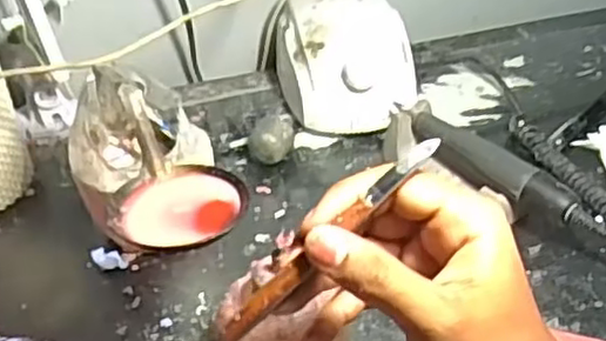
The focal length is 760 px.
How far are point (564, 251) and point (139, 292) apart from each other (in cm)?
29.2

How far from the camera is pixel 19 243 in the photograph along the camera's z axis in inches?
21.95

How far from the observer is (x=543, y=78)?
696 millimetres

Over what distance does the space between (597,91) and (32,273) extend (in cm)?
48.2

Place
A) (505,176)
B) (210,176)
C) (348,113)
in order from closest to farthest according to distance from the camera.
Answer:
(210,176) < (505,176) < (348,113)

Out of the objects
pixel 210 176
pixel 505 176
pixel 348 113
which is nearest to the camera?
pixel 210 176

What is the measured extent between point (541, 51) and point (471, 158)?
0.24 m

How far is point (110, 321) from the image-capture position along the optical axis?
0.49 m

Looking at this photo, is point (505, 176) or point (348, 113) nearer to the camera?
point (505, 176)

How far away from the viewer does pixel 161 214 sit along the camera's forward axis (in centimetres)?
41.8

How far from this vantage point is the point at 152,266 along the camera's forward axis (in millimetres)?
533

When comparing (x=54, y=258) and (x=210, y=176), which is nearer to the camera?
(x=210, y=176)

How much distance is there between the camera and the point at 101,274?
526 millimetres

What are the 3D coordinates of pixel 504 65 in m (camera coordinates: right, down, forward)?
(0.194, -0.101, 0.718)

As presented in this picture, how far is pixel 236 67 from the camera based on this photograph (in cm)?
74.4

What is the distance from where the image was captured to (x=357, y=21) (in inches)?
24.82

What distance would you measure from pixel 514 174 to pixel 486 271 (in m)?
0.22

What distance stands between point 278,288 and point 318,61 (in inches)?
12.75

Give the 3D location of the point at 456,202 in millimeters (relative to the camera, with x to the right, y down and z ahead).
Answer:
(69, 14, 334)

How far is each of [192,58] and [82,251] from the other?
0.23 meters

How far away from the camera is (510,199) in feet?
1.72

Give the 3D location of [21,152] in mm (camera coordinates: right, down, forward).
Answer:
(-194, -10, 581)
